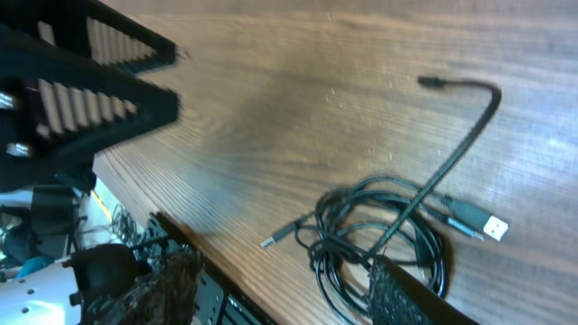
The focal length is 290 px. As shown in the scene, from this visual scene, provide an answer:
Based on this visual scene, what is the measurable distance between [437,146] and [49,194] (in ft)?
13.735

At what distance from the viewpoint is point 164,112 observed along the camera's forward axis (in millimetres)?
136

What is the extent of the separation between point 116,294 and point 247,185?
0.650 feet

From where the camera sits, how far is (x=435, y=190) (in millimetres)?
252

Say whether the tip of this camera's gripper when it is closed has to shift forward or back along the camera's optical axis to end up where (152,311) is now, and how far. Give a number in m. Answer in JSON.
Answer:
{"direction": "back", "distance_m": 0.033}

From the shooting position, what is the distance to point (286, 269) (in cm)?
35.1

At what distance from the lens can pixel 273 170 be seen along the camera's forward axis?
14.75 inches

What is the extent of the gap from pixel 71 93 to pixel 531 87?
0.940ft

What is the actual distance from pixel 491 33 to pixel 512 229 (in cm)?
15.4

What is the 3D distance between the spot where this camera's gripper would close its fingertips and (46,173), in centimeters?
10.9

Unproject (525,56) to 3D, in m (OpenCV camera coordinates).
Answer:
(0.179, -0.079, 0.218)

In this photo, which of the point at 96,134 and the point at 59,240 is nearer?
the point at 96,134

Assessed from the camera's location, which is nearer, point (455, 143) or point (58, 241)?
point (455, 143)

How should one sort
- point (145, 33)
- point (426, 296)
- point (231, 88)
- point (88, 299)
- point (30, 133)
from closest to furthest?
point (426, 296) → point (30, 133) → point (145, 33) → point (88, 299) → point (231, 88)

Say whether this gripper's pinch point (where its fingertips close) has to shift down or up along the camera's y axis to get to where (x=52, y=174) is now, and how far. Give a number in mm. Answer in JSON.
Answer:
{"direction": "up", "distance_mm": 29}

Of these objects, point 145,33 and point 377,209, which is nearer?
point 145,33

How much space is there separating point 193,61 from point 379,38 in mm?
339

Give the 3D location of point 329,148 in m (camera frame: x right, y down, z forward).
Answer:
(0.047, -0.014, 0.323)

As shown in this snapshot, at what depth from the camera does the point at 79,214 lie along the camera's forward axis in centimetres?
344.7

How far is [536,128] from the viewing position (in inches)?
8.30

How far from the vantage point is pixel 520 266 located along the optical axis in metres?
0.212

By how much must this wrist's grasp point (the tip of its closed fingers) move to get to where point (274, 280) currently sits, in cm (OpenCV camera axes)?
(-1.5, 11.3, 26.8)

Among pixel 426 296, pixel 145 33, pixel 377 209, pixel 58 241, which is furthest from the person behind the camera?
pixel 58 241

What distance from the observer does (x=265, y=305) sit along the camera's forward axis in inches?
14.53

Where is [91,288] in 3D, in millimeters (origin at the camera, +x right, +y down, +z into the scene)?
(-214, 140, 319)

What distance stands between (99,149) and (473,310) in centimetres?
28.0

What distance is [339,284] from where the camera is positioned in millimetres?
295
